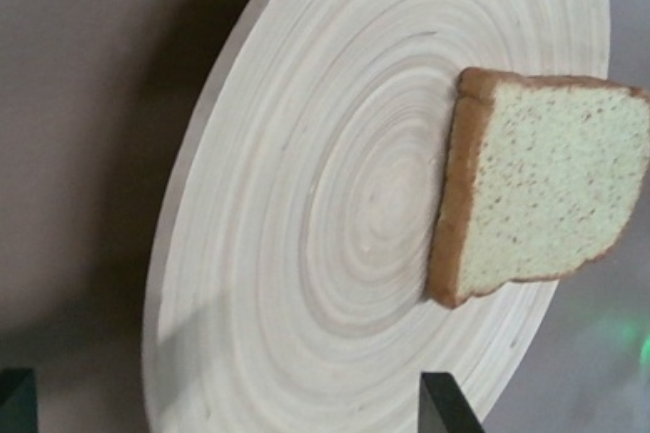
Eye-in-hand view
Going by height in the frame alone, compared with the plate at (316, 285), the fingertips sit lower.
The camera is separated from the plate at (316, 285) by 26 centimeters.
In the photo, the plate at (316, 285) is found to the right of the gripper.
